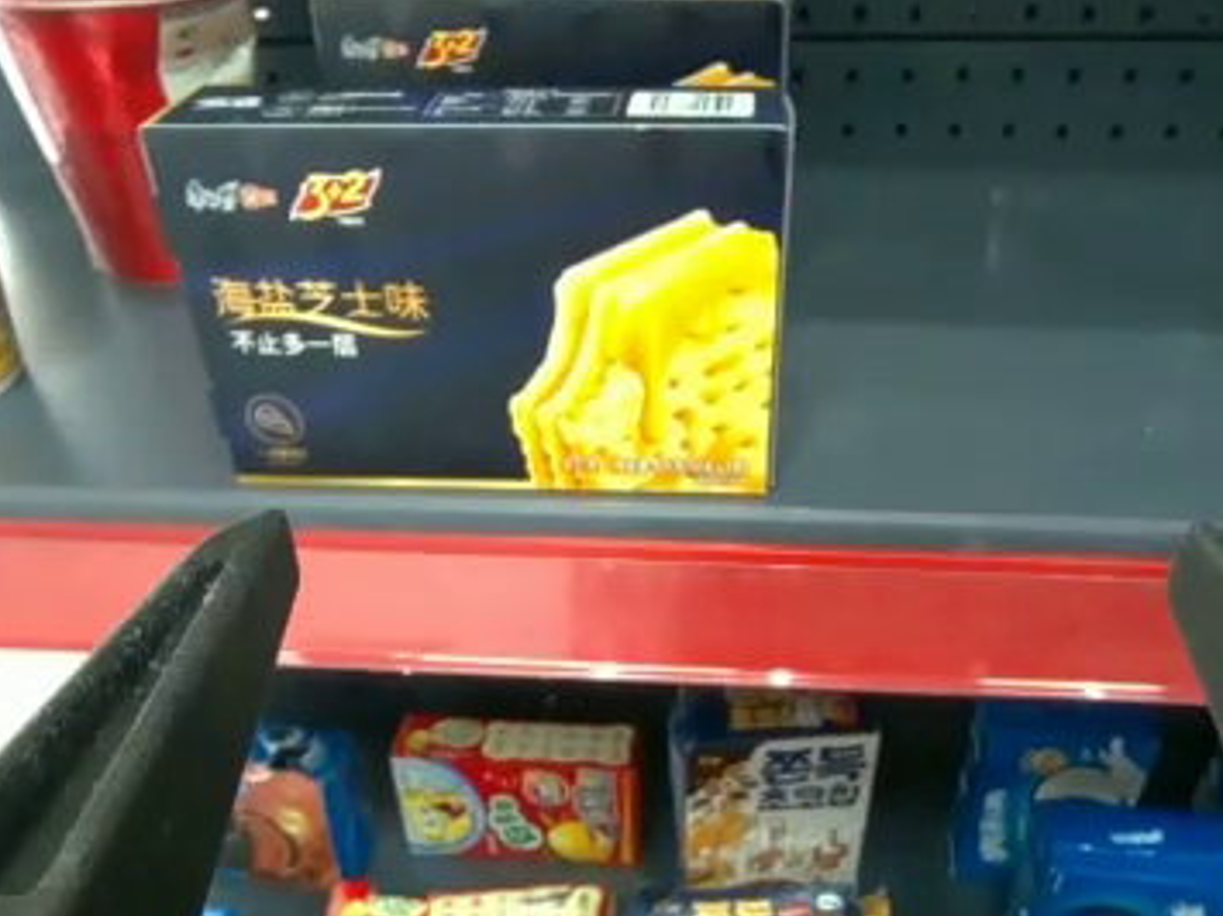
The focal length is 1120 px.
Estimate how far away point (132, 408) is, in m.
0.37
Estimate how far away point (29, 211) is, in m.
0.51
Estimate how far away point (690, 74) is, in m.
0.37
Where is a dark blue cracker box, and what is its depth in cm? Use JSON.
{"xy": [404, 43], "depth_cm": 37.8}
